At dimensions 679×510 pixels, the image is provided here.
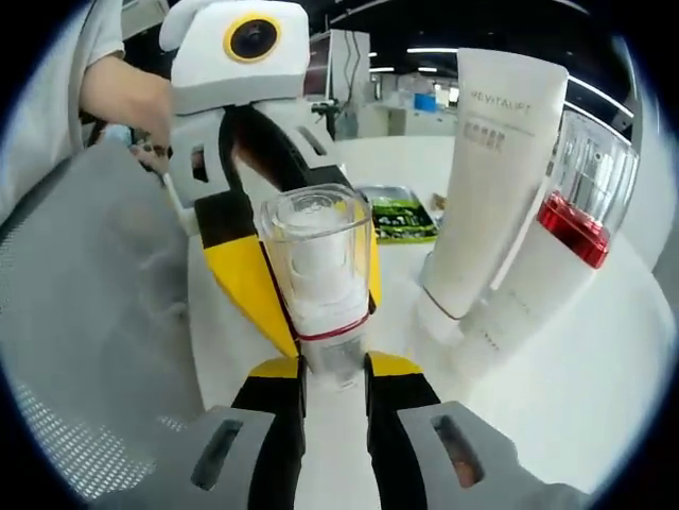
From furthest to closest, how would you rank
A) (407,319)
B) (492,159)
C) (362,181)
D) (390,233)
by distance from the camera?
1. (362,181)
2. (390,233)
3. (407,319)
4. (492,159)

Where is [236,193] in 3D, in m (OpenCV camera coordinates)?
(-0.039, -0.024, 0.079)

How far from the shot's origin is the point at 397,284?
0.653 ft

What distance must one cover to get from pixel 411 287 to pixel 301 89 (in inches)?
7.06

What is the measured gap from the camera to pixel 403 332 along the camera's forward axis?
0.16m

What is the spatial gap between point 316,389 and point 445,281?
108 mm

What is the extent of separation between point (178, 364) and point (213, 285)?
8.9 centimetres

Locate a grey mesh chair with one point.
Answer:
(96,319)

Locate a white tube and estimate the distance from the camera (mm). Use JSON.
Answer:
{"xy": [490, 159], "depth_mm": 77}

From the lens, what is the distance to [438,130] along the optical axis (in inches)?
83.28

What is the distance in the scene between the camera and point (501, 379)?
11.7cm

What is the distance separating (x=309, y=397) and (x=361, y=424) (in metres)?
0.04

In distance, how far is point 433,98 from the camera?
225.1 centimetres

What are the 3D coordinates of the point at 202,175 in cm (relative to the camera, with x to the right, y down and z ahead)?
(-5.8, -3.5, 8.1)

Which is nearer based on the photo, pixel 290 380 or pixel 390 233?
pixel 290 380

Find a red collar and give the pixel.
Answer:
[562, 239]

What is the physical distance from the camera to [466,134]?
8.2 centimetres

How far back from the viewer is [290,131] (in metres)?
0.10

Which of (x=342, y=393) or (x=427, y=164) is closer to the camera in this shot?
(x=342, y=393)

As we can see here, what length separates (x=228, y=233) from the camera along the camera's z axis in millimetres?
73

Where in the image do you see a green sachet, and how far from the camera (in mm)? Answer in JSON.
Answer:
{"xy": [399, 218], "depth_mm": 281}

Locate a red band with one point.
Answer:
[334, 333]
